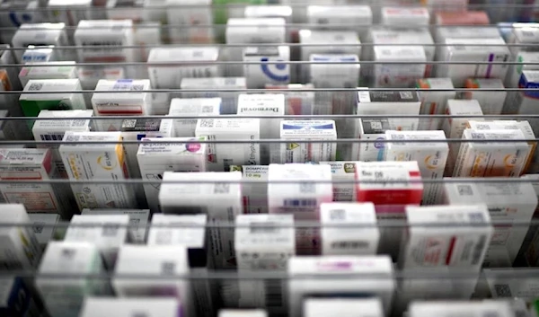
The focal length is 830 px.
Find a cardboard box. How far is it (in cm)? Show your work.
Position in the image: (169, 161)
Opposite edges: (142, 179), (205, 136)
Size in the image = √((205 - 142)² + (179 - 136)²) = 76 px
True size ≈ 6.8 cm
Depth = focal length · true size / size in the image = 830 · 6.8 / 76 = 74.3 cm
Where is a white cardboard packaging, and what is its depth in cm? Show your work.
Position in the image: (208, 203)
Opposite edges: (182, 172), (235, 266)
Size in the image = √((235 - 182)² + (266 - 172)²) = 108 px
True size ≈ 9.1 cm
Depth = focal length · true size / size in the image = 830 · 9.1 / 108 = 69.9 cm
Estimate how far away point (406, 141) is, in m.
0.74
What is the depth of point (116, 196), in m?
0.76
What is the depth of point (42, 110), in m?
0.83
